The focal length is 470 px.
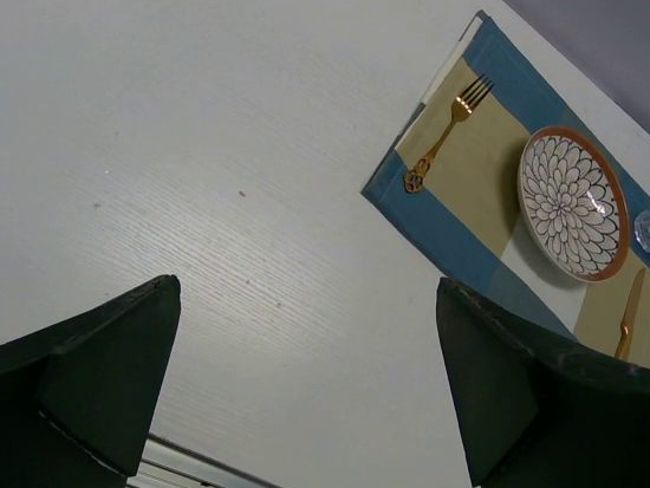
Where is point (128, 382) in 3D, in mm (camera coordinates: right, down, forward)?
(-48, 34, 112)

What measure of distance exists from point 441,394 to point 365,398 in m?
0.09

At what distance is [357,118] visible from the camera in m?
0.50

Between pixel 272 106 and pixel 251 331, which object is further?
pixel 272 106

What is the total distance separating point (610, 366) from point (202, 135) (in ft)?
1.29

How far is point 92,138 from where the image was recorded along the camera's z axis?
374mm

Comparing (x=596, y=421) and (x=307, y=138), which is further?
(x=307, y=138)

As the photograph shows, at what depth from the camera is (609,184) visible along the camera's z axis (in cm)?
63.4

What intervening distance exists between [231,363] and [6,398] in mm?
322

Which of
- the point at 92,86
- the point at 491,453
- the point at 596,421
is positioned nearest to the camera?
the point at 596,421

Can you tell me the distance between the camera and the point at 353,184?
47.7 cm

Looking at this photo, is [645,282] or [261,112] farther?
[645,282]

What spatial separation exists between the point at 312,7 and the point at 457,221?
0.948ft

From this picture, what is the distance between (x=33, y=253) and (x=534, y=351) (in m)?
0.36

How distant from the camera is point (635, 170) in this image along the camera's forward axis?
728mm

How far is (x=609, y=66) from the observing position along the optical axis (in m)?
0.72

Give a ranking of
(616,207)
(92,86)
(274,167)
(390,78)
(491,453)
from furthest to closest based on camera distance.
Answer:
(616,207)
(390,78)
(274,167)
(92,86)
(491,453)

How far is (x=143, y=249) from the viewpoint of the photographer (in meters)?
0.37

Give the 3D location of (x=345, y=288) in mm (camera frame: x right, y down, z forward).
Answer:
(20, 43, 445)

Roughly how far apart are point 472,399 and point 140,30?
16.92 inches

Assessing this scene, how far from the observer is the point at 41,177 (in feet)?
1.15

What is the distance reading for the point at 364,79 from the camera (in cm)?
51.7

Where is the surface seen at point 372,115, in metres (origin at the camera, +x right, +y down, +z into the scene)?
(0.053, -0.142, 0.510)
